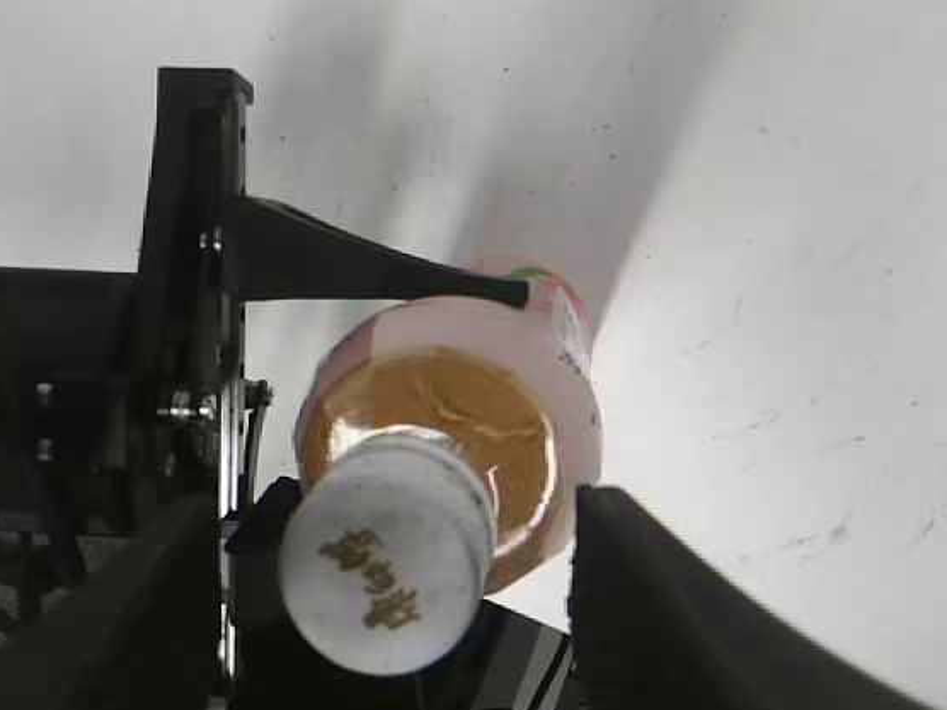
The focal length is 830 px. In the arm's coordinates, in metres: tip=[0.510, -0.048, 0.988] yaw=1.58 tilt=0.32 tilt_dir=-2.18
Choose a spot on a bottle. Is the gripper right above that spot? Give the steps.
Bottle: at (539, 365)
Spot straight below the gripper: (398, 552)
Offset right in the picture ~ 0.016 m
Offset up in the picture ~ 0.019 m
Picture right, in the arm's axes = (cos(yaw), sin(yaw)) = (cos(1.58), sin(1.58)) = (-0.009, 1.000)
Picture up, in the arm's axes = (-sin(yaw), cos(yaw)) = (-1.000, -0.009)
Move = offset right * picture right + offset up * picture up = 0.016 * (-0.009, 1.000) + 0.019 * (-1.000, -0.009) = (-0.019, 0.016) m
Target = tip + move = (0.510, -0.048) + (-0.019, 0.016) = (0.491, -0.032) m
Distance to move = sqrt((-0.019)**2 + 0.016**2) = 0.025 m
Lined up (within 0.02 m)? 0.025 >= 0.02, so no
